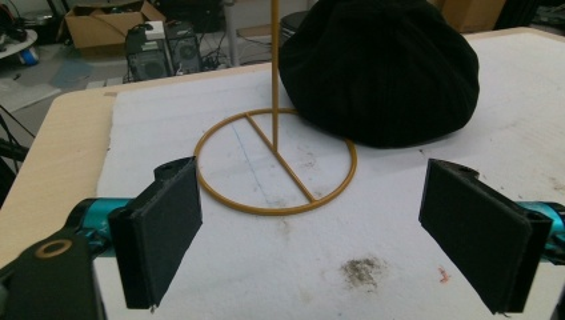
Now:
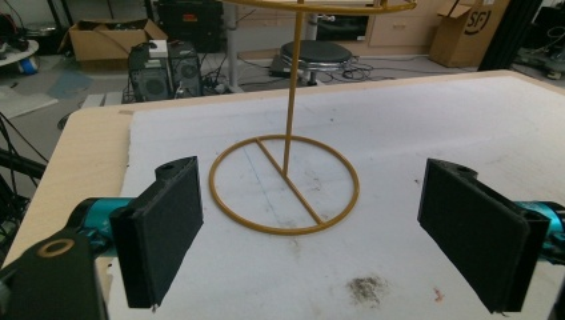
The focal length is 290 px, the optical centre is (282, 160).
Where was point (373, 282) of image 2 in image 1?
[371, 263]
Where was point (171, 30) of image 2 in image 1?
[168, 10]
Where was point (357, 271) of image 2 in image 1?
[353, 252]
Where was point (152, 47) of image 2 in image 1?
[148, 28]
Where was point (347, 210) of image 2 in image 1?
[342, 186]
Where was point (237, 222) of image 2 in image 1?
[222, 203]
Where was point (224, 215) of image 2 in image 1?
[208, 196]
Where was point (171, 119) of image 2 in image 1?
[156, 98]
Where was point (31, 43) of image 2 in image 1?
[29, 33]
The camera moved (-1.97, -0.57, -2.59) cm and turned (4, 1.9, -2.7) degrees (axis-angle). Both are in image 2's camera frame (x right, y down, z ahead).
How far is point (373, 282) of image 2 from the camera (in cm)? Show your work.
Match in image 1: (371, 263)
Lens distortion: small
Without the rotation = (371, 263) rotated by (-4, -1.9, 2.7) degrees = (357, 289)
Shift in x = 357 - 373 = -16 px
Pixels from centre = 357 - 282 = 75 px
Depth = (focal length * move right - pixels from centre * move ahead) / shift = (290 * (-1.97) - 75 * (-2.59)) / (-16) = (-571.3 - (-194.25)) / (-16) = -377.05 / (-16) = 23.6 cm
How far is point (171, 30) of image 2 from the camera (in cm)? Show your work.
Match in image 1: (168, 10)
Lens distortion: small
Without the rotation = (168, 10) rotated by (-4, -1.9, 2.7) degrees = (167, 28)
Shift in x = 167 - 171 = -4 px, too small to triangulate
Depth ≈ 254.5 cm
